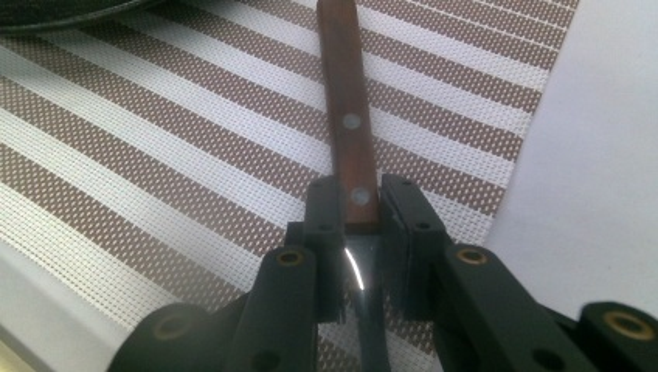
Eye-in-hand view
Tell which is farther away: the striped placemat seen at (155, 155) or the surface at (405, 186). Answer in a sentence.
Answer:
In terms of distance to the camera, between the striped placemat seen at (155, 155) and the surface at (405, 186) the larger belongs to the striped placemat seen at (155, 155).
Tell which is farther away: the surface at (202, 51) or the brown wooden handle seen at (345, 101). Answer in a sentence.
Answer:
In terms of distance to the camera, between the surface at (202, 51) and the brown wooden handle seen at (345, 101) the larger belongs to the surface at (202, 51).
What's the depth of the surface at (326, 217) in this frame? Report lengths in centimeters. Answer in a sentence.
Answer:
Measured from the camera, the surface at (326, 217) is 7.6 cm away.
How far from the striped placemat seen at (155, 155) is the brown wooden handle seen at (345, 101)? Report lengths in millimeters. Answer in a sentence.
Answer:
The segment joining the brown wooden handle seen at (345, 101) and the striped placemat seen at (155, 155) has a length of 72 mm.
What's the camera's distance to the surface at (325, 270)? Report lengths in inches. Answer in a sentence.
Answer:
In camera coordinates, the surface at (325, 270) has a depth of 2.9 in.
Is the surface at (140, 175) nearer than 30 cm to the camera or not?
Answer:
Yes
